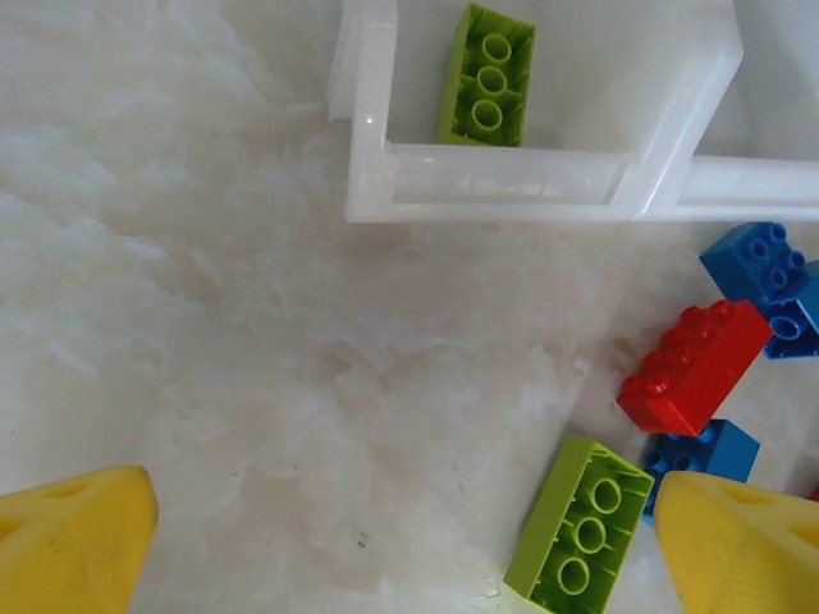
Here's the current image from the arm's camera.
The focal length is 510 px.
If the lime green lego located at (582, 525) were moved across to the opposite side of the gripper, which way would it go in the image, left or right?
left
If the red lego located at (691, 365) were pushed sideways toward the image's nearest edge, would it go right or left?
right
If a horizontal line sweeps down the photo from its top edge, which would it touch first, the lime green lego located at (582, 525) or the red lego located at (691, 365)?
the red lego
